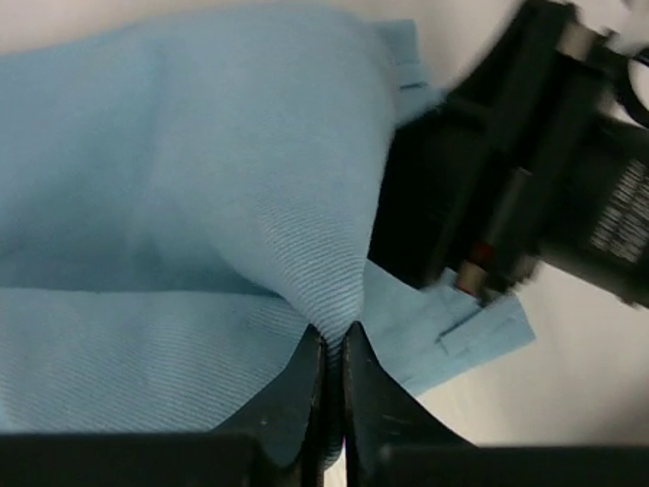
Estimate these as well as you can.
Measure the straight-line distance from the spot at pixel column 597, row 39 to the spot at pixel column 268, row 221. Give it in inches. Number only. 4.5
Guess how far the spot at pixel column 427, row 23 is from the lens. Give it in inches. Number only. 13.3
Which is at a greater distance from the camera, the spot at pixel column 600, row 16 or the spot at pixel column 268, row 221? spot at pixel column 600, row 16
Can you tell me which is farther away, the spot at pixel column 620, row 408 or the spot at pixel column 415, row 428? spot at pixel column 620, row 408
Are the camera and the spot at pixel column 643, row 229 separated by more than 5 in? Yes.
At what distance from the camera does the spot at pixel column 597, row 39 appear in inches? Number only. 6.7
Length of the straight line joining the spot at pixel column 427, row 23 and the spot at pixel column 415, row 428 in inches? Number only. 12.1
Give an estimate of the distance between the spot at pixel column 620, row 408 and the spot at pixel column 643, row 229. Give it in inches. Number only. 9.7
